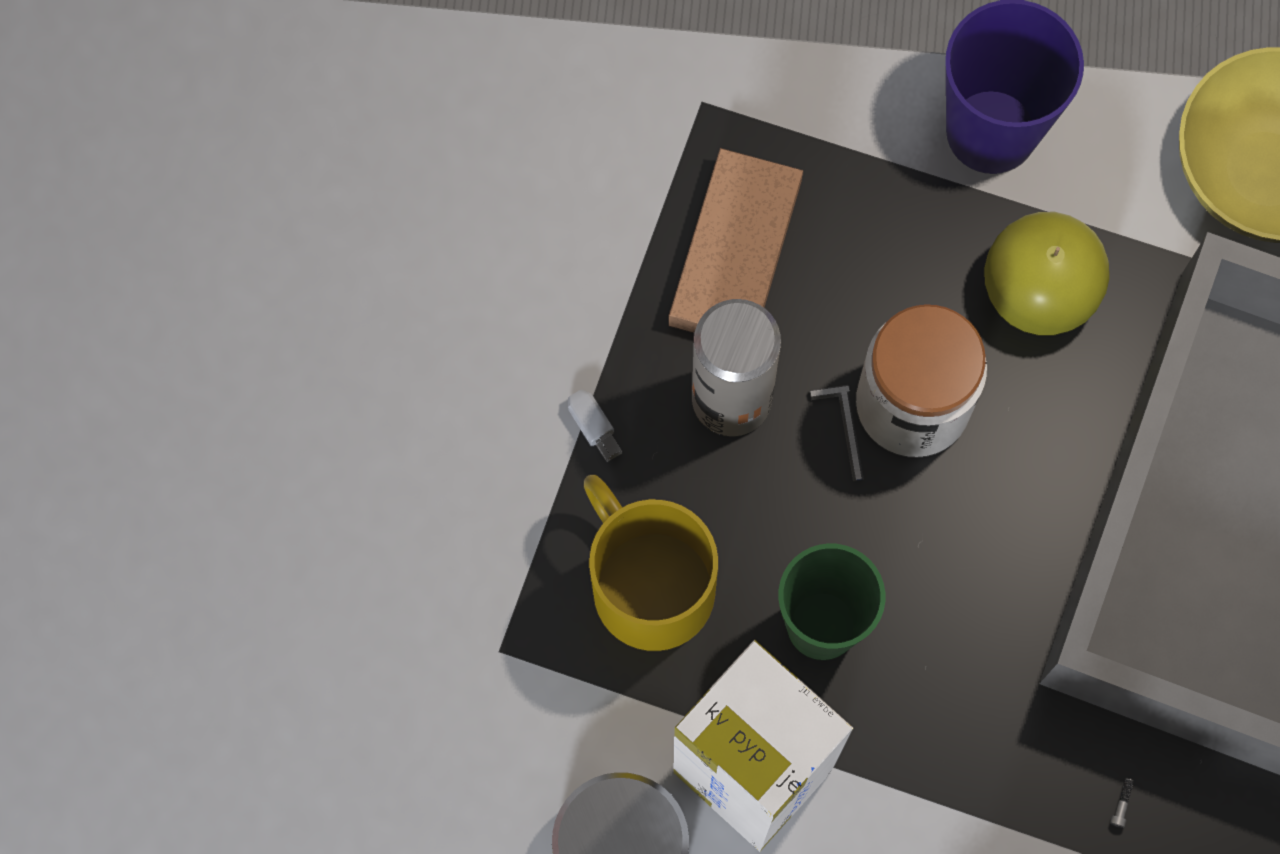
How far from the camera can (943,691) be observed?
1.537 metres

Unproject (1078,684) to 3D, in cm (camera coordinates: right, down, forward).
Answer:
(27.4, 16.1, 149.8)

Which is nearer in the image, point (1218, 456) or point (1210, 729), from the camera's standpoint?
point (1210, 729)

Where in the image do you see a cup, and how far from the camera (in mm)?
[1008, 82], 1630 mm

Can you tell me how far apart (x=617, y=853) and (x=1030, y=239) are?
471 millimetres

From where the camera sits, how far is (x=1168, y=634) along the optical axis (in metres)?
1.543

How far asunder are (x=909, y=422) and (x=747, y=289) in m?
0.158

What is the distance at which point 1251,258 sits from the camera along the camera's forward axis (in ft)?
5.035

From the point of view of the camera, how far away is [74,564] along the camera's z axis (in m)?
1.566

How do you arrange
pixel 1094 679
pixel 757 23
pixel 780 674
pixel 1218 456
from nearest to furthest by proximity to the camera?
pixel 780 674 → pixel 1094 679 → pixel 1218 456 → pixel 757 23

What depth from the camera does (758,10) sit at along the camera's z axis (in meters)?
2.636

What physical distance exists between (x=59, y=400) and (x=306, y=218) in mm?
205

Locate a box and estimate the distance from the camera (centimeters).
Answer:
[757,745], 133.2 centimeters

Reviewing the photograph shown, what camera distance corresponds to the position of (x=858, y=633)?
1.504m

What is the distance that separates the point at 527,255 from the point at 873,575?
0.338m

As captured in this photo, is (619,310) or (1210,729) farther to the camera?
(619,310)

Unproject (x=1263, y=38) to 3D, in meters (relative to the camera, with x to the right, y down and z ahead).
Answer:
(0.681, -0.424, 2.620)

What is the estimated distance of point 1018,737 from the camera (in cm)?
152.9

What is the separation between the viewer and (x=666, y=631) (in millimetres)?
1487
